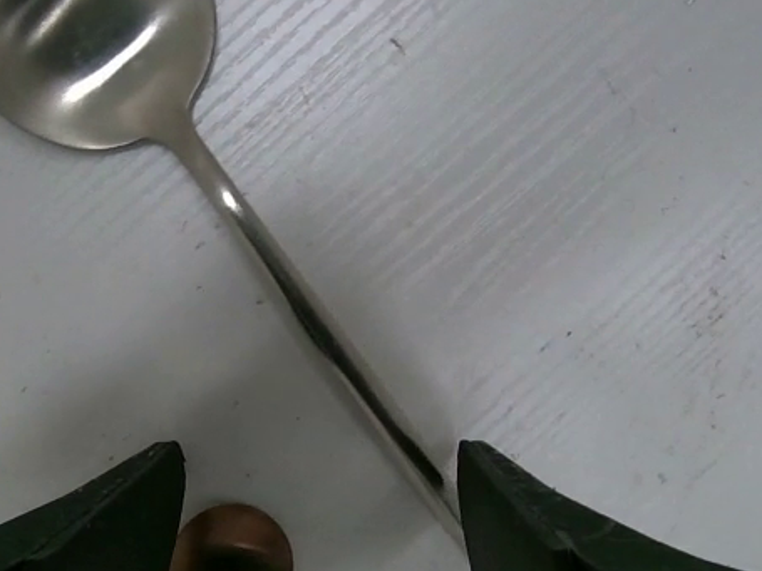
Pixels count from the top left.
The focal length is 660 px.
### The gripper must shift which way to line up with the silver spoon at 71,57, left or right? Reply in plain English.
In this image, the silver spoon at 71,57 sits on the gripper's left.

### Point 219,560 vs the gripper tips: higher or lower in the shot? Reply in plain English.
Point 219,560 is lower in the shot.

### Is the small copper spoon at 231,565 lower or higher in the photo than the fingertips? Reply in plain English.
In the photo, the small copper spoon at 231,565 appears lower than the fingertips.

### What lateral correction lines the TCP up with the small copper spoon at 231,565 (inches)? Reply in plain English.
To be in line with the small copper spoon at 231,565, the fingertips should slide 0.8 in to the left.

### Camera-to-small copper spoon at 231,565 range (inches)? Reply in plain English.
The z-distance from the camera to the small copper spoon at 231,565 is 6.0 in.

